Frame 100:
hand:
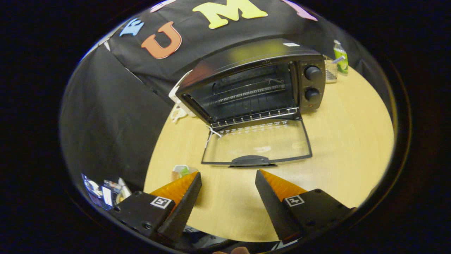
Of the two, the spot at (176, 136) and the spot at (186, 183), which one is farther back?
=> the spot at (176, 136)
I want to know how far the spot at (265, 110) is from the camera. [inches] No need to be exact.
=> 12 inches.
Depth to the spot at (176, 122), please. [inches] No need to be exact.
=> It's about 22 inches away.
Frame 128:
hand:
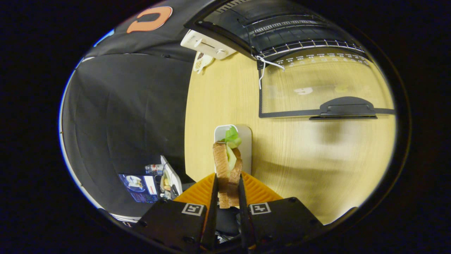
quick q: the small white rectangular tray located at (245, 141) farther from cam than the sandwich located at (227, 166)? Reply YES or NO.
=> YES
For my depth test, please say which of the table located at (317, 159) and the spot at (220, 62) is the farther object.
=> The spot at (220, 62) lies farther out.
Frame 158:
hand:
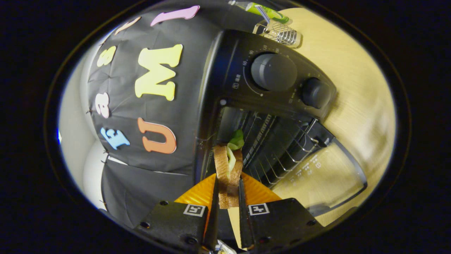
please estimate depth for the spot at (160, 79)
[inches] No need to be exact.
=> It's 19 inches away.
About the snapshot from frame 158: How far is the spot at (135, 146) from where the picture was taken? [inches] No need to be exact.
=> About 26 inches.
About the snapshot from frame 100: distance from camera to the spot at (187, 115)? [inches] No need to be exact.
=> 22 inches, roughly.
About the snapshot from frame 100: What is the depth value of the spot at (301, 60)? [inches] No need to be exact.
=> Roughly 5 inches.
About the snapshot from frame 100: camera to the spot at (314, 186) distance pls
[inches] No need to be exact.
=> About 7 inches from the camera.
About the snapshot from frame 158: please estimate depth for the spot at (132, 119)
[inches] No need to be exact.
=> It's about 22 inches away.
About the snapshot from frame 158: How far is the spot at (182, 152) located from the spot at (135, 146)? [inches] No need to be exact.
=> About 17 inches apart.
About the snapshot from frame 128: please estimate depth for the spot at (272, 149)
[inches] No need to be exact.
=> About 9 inches from the camera.
